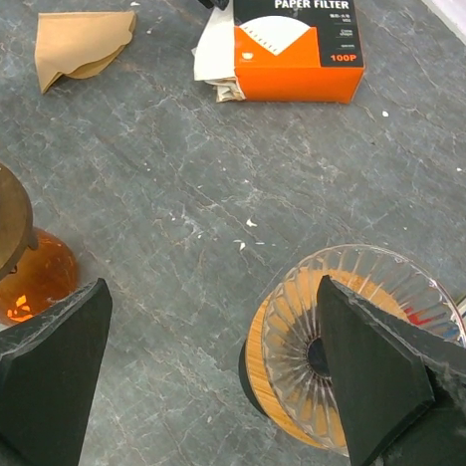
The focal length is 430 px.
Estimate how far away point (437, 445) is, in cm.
6.9
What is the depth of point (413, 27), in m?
0.521
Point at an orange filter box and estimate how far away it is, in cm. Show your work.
Position in the image: (277, 52)
Opposite edges: (193, 51), (361, 51)
Size in the image = 361 - 193 = 168 px
True size ~ 17.1 cm
Depth = focal length * true size / size in the image = 430 * 17.1 / 168 = 43.8 cm
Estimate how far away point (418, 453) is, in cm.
7.6
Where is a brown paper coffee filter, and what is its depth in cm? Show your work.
Position in the image: (84, 37)
Opposite edges: (35, 52), (119, 52)
Size in the image = 119 - 35 = 84 px
True size ~ 9.6 cm
Depth = focal length * true size / size in the image = 430 * 9.6 / 84 = 49.1 cm
